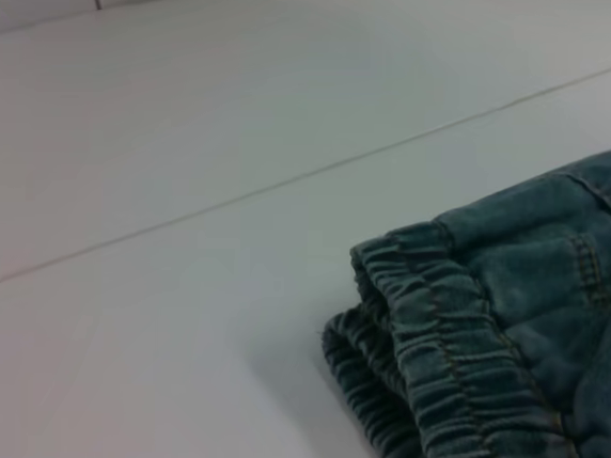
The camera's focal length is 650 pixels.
Input: Estimate the camera's range to pixel (104, 445). [cm] No need to be exact.
Output: 25
Input: Check whether the distance from the camera to the waistband @ (437, 372) exceeds 10 cm. Return a boolean.
Output: True
Input: What's the distance from my viewpoint to pixel (34, 61)? [cm] No need to be exact.
Output: 71
Input: Give the range difference of pixel (525, 146) relative to pixel (339, 432). [cm] No need to be exact.
Output: 17
Input: Which one is closer up, pixel (79, 24) or pixel (123, 398)?
Output: pixel (123, 398)
Input: How far into the scene is pixel (24, 50), counting from the camera? [cm] No need to be exact.
Output: 75
